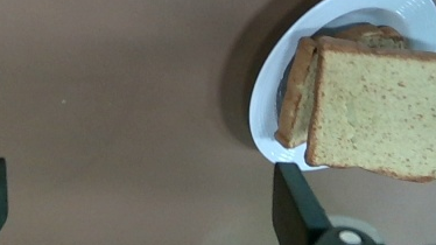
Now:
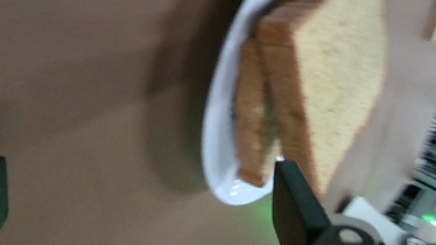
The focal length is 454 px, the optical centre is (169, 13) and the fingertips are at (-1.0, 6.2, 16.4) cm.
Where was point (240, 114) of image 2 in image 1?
[288, 87]
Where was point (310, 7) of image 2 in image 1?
[359, 50]
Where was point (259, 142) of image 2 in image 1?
[294, 111]
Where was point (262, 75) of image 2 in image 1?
[308, 63]
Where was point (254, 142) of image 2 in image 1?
[291, 111]
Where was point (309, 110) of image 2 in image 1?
[323, 104]
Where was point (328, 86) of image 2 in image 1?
[353, 107]
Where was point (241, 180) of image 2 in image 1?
[276, 140]
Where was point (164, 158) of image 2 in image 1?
[230, 104]
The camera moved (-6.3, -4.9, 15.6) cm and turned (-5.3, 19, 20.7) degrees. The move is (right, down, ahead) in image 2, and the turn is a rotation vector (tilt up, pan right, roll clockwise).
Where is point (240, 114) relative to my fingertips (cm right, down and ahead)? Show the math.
Match in image 1: (288, 87)
Lens distortion: small
With the camera's turn undone = (288, 87) rotated by (5.3, -19, -20.7) degrees = (148, 25)
Parallax in x = 148 - 240 = -92 px
Pixels from centre = 148 - 169 = -21 px
Depth = (focal length * move right - pixels from centre * move ahead) / parallax = (454 * (-6.3) - (-21) * 15.6) / (-92) = (-2860.2 - (-327.6)) / (-92) = -2532.6 / (-92) = 27.5 cm
Right of the camera = (x - centre x) * depth / focal length = (240 - 169) * 27.5 / 454 = 4.3 cm
Down from the camera = (y - centre y) * depth / focal length = (114 - 13) * 27.5 / 454 = 6.1 cm
Offset = (right, down, depth) - fingertips = (4.3, 6.1, 27.5) - (-1.0, 6.2, 16.4) = (5.3, -0.1, 11.1) cm
Between the fingers? no
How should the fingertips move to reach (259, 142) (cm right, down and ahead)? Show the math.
Match in image 1: (294, 111)
Lens distortion: small
With the camera's turn undone = (294, 111) rotated by (5.3, -19, -20.7) degrees = (160, 44)
Parallax in x = 160 - 259 = -99 px
Pixels from centre = 160 - 169 = -9 px
Depth = (focal length * move right - pixels from centre * move ahead) / parallax = (454 * (-6.3) - (-9) * 15.6) / (-99) = (-2860.2 - (-140.4)) / (-99) = -2719.8 / (-99) = 27.5 cm
Right of the camera = (x - centre x) * depth / focal length = (259 - 169) * 27.5 / 454 = 5.5 cm
Down from the camera = (y - centre y) * depth / focal length = (142 - 13) * 27.5 / 454 = 7.8 cm
Offset = (right, down, depth) - fingertips = (5.5, 7.8, 27.5) - (-1.0, 6.2, 16.4) = (6.5, 1.6, 11.1) cm
Between the fingers? no
